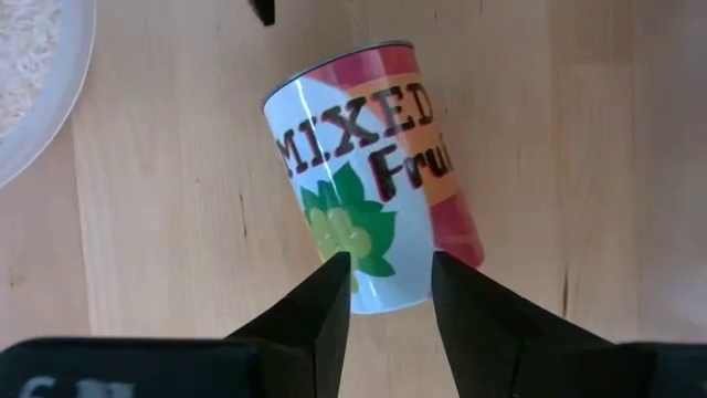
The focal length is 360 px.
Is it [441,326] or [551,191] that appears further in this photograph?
[551,191]

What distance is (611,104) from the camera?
0.193 m

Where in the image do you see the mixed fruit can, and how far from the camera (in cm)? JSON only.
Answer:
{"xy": [370, 187], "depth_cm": 11.7}

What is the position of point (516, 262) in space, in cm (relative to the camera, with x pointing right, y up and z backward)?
(8.5, -3.2, -18.9)

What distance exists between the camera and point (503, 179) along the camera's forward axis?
18.7cm

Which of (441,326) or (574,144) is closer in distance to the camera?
(441,326)

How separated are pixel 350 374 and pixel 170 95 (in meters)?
0.163

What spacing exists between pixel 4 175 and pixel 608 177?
293mm

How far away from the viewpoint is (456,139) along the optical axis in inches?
7.25

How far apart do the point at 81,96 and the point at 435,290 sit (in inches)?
6.98

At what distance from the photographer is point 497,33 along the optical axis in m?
0.185

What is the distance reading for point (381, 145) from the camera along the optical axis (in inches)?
4.60

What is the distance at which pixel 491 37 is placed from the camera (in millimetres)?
184

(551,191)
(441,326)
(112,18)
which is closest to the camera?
(441,326)

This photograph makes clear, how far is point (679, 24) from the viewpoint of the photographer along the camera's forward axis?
195 mm

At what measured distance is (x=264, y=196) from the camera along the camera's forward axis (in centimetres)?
17.5

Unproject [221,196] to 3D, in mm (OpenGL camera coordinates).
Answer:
(-65, 3, -172)

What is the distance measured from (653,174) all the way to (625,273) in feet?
0.188
